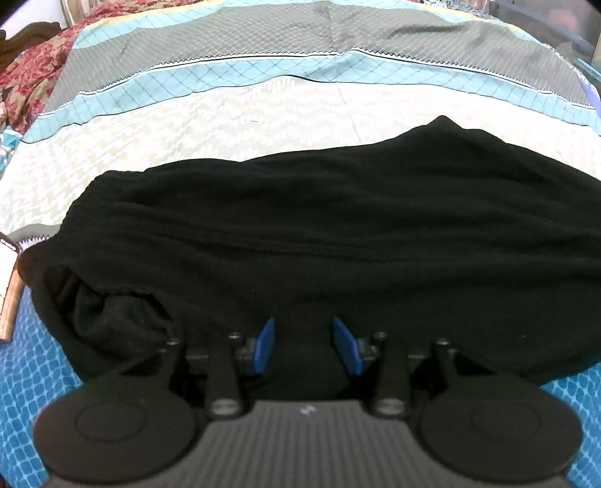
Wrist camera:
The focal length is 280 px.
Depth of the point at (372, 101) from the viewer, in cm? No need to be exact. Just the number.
32
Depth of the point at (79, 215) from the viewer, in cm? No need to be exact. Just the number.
16
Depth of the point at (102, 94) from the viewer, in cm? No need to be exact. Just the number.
35
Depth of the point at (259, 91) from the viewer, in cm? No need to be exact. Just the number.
33
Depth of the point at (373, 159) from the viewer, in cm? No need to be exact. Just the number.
21
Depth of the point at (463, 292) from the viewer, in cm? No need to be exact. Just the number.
15
